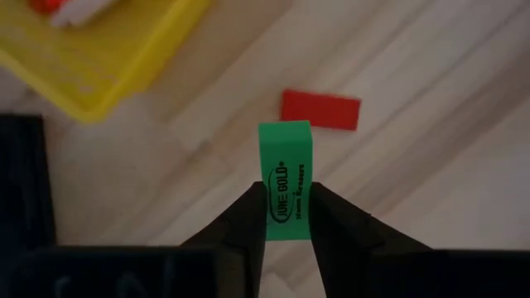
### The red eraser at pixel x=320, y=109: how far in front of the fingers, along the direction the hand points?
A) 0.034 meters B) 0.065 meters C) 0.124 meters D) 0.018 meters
B

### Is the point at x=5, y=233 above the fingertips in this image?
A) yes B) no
B

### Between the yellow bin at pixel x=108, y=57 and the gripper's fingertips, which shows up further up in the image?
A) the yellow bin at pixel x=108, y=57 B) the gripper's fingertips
A

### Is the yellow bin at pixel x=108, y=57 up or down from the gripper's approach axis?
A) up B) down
A

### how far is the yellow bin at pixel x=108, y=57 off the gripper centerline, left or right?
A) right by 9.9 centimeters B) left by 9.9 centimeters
B

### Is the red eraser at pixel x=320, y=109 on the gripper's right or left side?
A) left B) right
B

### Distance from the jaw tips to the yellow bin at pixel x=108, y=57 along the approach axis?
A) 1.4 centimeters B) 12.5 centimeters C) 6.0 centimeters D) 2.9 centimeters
C

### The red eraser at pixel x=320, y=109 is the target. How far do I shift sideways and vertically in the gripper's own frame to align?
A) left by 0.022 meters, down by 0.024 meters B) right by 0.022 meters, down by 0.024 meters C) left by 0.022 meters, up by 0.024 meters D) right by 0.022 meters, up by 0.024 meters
D

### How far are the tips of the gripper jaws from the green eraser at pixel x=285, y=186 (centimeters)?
1.4 centimeters

